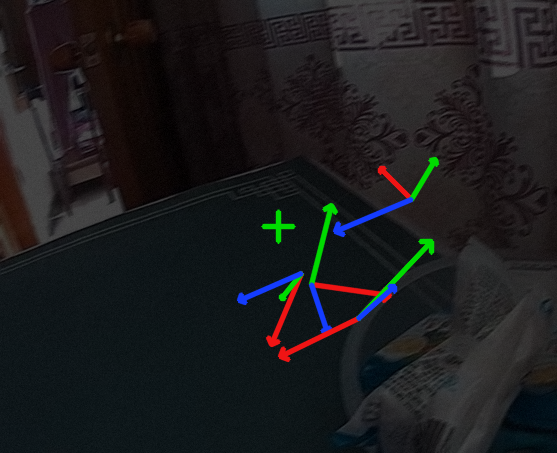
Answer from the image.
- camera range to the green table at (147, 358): 34.4 centimeters
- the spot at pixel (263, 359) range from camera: 32.4 centimeters
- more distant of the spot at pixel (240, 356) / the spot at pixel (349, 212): the spot at pixel (349, 212)
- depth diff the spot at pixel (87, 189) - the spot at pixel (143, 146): 247.3 centimeters
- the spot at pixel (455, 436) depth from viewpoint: 15.7 centimeters
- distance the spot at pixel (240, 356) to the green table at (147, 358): 7.2 centimeters
